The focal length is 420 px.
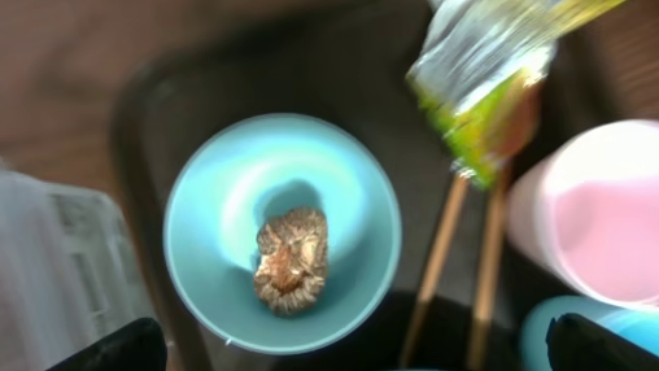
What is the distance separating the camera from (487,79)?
212 millimetres

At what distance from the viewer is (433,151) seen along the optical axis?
0.851 feet

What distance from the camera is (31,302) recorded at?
17.9 centimetres

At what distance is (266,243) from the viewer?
249mm

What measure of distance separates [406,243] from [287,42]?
0.490 ft

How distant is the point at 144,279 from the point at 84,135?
4.05 inches

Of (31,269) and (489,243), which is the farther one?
(489,243)

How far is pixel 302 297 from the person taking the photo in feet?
0.80

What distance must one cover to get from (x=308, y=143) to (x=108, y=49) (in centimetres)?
15.3

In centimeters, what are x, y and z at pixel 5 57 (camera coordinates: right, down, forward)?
(-21.5, -8.5, 29.5)

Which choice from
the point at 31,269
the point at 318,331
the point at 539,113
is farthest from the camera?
the point at 539,113

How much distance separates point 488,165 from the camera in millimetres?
236

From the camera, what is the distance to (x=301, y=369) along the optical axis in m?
0.26

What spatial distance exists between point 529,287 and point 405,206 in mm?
89

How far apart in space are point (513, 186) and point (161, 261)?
221 mm

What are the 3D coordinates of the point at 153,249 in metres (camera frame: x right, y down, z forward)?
(-0.109, 0.040, 0.269)

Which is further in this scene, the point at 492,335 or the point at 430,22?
the point at 430,22

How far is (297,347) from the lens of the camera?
23.3 centimetres

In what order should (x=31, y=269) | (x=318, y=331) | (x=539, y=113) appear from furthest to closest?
1. (x=539, y=113)
2. (x=318, y=331)
3. (x=31, y=269)

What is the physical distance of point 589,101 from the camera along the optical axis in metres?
0.25

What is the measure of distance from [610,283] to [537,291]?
0.08 metres

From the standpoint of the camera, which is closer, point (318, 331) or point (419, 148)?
point (318, 331)

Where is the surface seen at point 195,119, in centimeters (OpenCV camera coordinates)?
(-8.6, -4.2, 27.7)
